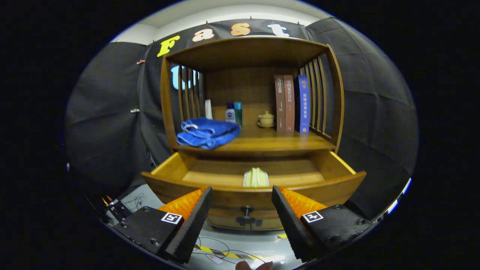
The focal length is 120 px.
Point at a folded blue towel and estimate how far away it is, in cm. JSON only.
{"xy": [208, 131], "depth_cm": 38.1}
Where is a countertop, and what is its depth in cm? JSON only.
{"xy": [278, 144], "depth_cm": 36.2}
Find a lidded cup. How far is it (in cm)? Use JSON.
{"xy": [266, 118], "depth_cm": 54.4}
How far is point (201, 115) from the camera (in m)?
0.627
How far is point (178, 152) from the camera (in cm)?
37.1
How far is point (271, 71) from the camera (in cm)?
55.0
